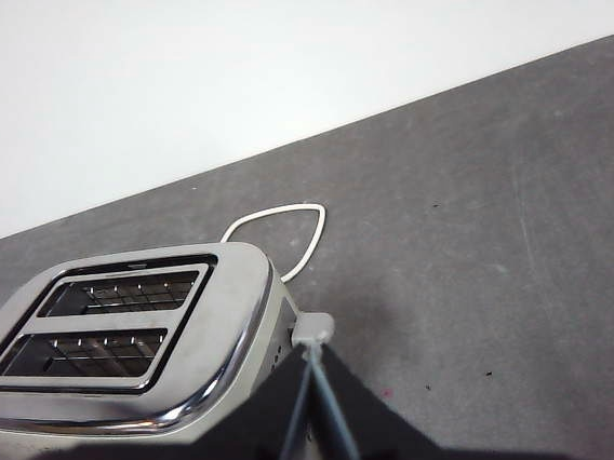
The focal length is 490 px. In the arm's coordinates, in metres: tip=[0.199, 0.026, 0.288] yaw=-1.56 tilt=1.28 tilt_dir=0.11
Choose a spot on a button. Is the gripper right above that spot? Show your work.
Button: pixel (312, 327)
Going straight down, the gripper lands: below the image
Offset right in the image ≈ -0.052 m
Offset up in the image ≈ 0.148 m
Image right, in the arm's axes = (cos(yaw), sin(yaw)) = (cos(-1.56), sin(-1.56)) = (0.011, -1.000)
Image up, in the arm's axes = (-sin(yaw), cos(yaw)) = (1.000, 0.011)
Move = offset right × image right + offset up × image up = -0.052 × (0.011, -1.000) + 0.148 × (1.000, 0.011) = (0.147, 0.054) m
Goal = tip + move = (0.199, 0.026) + (0.147, 0.054) = (0.346, 0.080) m
Length of the move = √(0.147² + 0.054²) = 0.157 m
Lined up (within 0.02 m)? 0.157 ≥ 0.02, so no
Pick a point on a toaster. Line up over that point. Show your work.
Toaster: pixel (127, 325)
Going straight down, the gripper lands: below the image
Offset right in the image ≈ -0.166 m
Offset up in the image ≈ 0.139 m
Image right, in the arm's axes = (cos(yaw), sin(yaw)) = (cos(-1.56), sin(-1.56)) = (0.011, -1.000)
Image up, in the arm's axes = (-sin(yaw), cos(yaw)) = (1.000, 0.011)
Move = offset right × image right + offset up × image up = -0.166 × (0.011, -1.000) + 0.139 × (1.000, 0.011) = (0.137, 0.168) m
Goal = tip + move = (0.199, 0.026) + (0.137, 0.168) = (0.336, 0.194) m
Length of the move = √(0.137² + 0.168²) = 0.217 m
Lined up before the move (within 0.02 m)? 0.217 ≥ 0.02, so no
